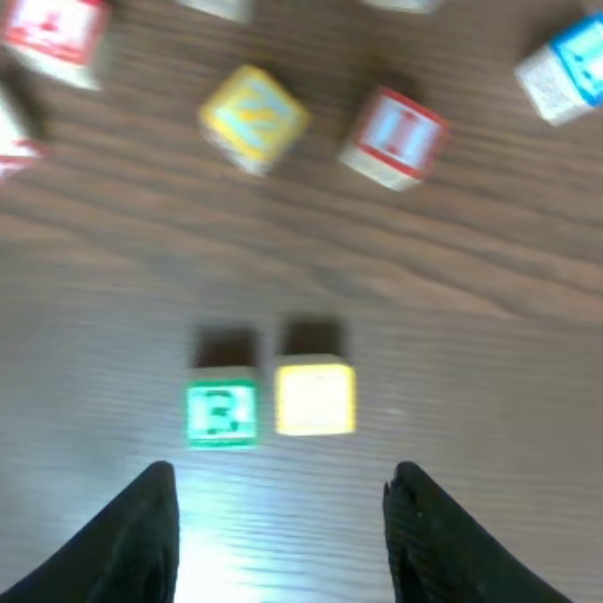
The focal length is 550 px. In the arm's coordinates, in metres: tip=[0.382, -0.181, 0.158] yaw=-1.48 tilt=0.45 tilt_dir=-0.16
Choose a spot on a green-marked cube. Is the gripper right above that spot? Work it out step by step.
Green-marked cube: pixel (223, 387)
Where the gripper would land: (234, 369)
Gap right in the image ≈ -0.006 m
Gap up in the image ≈ -0.006 m
Image right, in the arm's axes = (cos(yaw), sin(yaw)) = (cos(-1.48), sin(-1.48)) = (0.091, -0.996)
Image up, in the arm's axes = (-sin(yaw), cos(yaw)) = (0.996, 0.091)
Move = gap right * image right + gap up * image up = -0.006 * (0.091, -0.996) + (-0.006) * (0.996, 0.091) = (-0.007, 0.005) m
Target = tip + move = (0.382, -0.181) + (-0.007, 0.005) = (0.375, -0.176) m
Length of the move = sqrt((-0.007)^2 + 0.005^2) = 0.009 m
Lined up (within 0.02 m)? 0.009 < 0.02, so yes
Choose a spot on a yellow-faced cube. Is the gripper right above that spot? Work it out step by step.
Yellow-faced cube: pixel (315, 377)
Where the gripper would land: (234, 369)
Gap right in the image ≈ 0.034 m
Gap up in the image ≈ -0.002 m
Image right, in the arm's axes = (cos(yaw), sin(yaw)) = (cos(-1.48), sin(-1.48)) = (0.091, -0.996)
Image up, in the arm's axes = (-sin(yaw), cos(yaw)) = (0.996, 0.091)
Move = gap right * image right + gap up * image up = 0.034 * (0.091, -0.996) + (-0.002) * (0.996, 0.091) = (0.001, -0.034) m
Target = tip + move = (0.382, -0.181) + (0.001, -0.034) = (0.383, -0.215) m
Length of the move = sqrt(0.001^2 + (-0.034)^2) = 0.034 m
Lined up (within 0.02 m)? 0.034 >= 0.02, so no
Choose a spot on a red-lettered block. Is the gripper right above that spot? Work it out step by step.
Red-lettered block: pixel (401, 133)
Where the gripper would land: (234, 369)
Gap right in the image ≈ 0.069 m
Gap up in the image ≈ 0.103 m
Image right, in the arm's axes = (cos(yaw), sin(yaw)) = (cos(-1.48), sin(-1.48)) = (0.091, -0.996)
Image up, in the arm's axes = (-sin(yaw), cos(yaw)) = (0.996, 0.091)
Move = gap right * image right + gap up * image up = 0.069 * (0.091, -0.996) + 0.103 * (0.996, 0.091) = (0.109, -0.059) m
Target = tip + move = (0.382, -0.181) + (0.109, -0.059) = (0.491, -0.240) m
Length of the move = sqrt(0.109^2 + (-0.059)^2) = 0.124 m
Lined up (within 0.02 m)? 0.124 >= 0.02, so no
